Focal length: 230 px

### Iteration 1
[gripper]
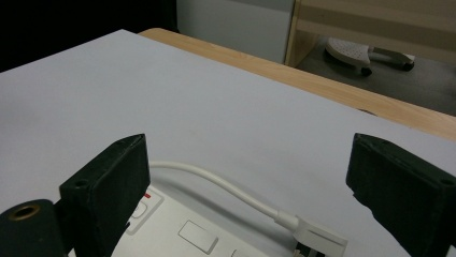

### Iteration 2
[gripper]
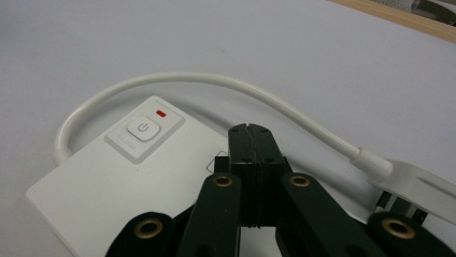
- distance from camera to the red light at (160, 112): 138 mm
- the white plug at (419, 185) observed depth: 106 mm
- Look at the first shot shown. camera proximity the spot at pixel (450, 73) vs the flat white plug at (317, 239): the flat white plug at (317, 239)
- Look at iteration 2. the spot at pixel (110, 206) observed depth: 106 mm
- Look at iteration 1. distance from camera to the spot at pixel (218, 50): 520 mm
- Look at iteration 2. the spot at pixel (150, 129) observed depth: 131 mm
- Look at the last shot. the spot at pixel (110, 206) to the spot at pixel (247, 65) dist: 156 mm
